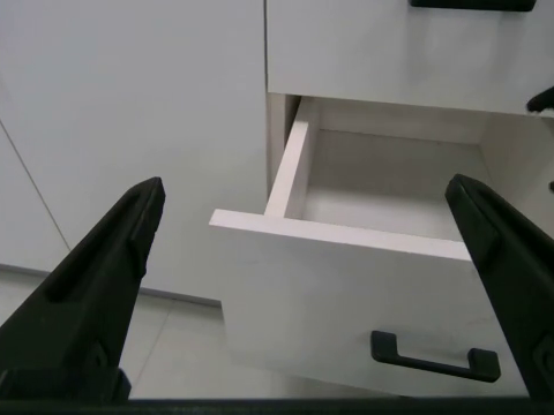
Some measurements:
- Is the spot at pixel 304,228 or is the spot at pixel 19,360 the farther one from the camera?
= spot at pixel 304,228
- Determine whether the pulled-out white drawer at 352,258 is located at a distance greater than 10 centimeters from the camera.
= yes
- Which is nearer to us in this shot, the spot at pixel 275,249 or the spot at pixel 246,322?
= spot at pixel 275,249
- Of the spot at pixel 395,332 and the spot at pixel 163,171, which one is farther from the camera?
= spot at pixel 163,171
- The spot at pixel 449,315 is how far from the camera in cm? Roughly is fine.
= 29
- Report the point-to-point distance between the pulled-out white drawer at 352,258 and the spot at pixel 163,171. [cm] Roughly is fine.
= 35
